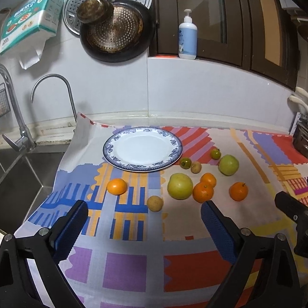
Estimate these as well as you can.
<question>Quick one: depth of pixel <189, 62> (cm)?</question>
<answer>38.4 centimetres</answer>
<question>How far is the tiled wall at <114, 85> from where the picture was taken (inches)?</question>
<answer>16.8 inches</answer>
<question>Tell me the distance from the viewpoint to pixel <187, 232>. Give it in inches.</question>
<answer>8.4 inches</answer>
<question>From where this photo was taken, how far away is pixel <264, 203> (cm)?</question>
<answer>24.9 centimetres</answer>
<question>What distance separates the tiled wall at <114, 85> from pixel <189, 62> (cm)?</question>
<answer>25.1 centimetres</answer>
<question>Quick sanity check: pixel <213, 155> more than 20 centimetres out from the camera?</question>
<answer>yes</answer>
